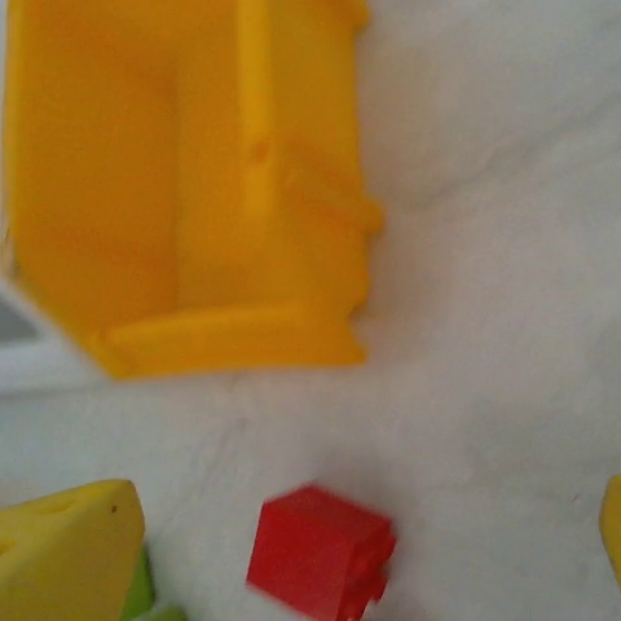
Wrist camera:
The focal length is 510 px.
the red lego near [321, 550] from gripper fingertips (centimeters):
9.2
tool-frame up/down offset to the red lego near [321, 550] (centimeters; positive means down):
7.5
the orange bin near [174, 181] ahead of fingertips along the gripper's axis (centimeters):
18.4
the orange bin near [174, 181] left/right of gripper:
left
